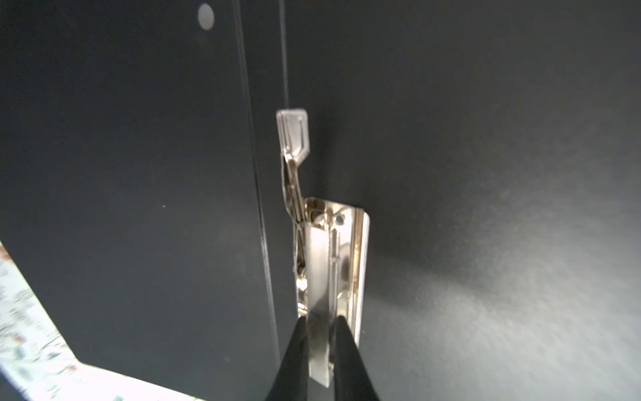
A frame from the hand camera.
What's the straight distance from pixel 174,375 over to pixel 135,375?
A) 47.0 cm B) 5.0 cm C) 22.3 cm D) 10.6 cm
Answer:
B)
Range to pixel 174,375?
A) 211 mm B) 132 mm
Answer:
A)
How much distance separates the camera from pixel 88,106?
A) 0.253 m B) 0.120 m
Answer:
B)
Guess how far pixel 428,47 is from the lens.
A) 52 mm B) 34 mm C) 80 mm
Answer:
C)
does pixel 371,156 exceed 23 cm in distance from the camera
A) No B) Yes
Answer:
A)
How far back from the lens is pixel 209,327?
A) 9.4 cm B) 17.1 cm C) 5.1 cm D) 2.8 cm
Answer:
B)
